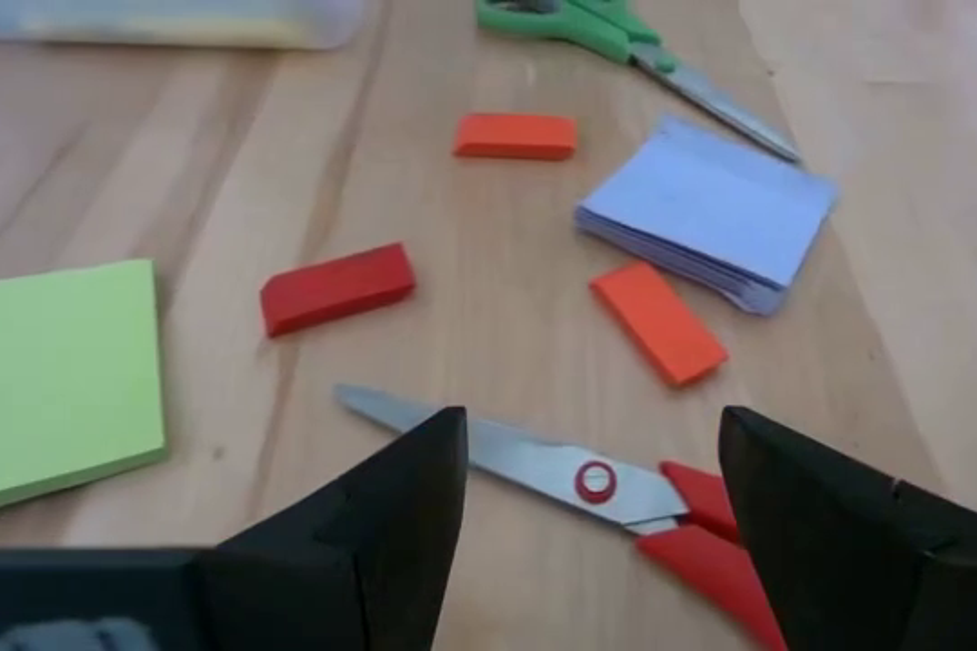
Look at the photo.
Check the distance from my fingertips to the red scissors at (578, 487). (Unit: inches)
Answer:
1.9
